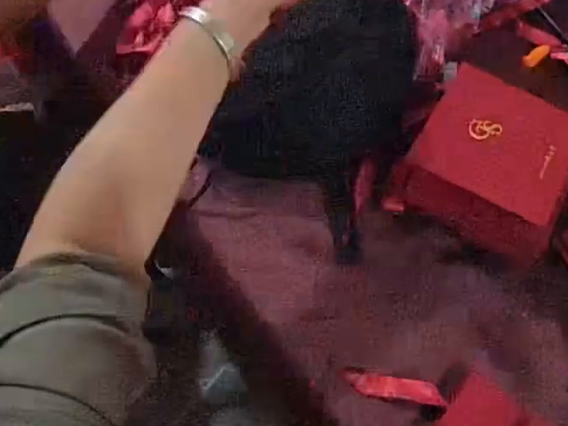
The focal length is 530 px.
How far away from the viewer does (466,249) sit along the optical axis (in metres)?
0.483

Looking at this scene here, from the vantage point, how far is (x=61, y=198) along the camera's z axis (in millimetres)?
301

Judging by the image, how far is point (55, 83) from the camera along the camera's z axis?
614 mm

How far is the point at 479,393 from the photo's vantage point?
43.2 centimetres

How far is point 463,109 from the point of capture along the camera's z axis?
48.1 cm
